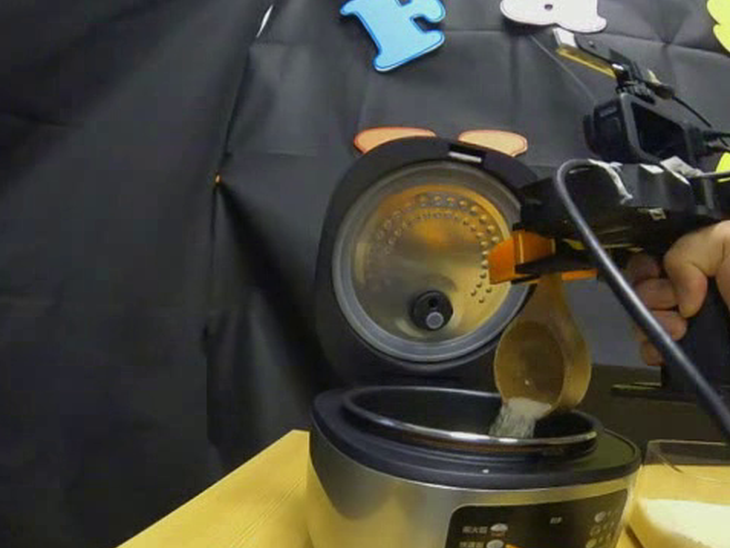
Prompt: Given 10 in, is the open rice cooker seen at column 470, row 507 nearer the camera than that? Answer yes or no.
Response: yes

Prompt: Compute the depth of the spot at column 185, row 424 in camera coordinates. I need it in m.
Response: 0.801 m

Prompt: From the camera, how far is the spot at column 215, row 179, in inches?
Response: 35.7 in

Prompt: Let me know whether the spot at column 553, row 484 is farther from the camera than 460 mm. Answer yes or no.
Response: no

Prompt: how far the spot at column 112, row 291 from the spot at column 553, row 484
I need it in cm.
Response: 75.6 cm

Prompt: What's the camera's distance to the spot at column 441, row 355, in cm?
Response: 42.3 cm

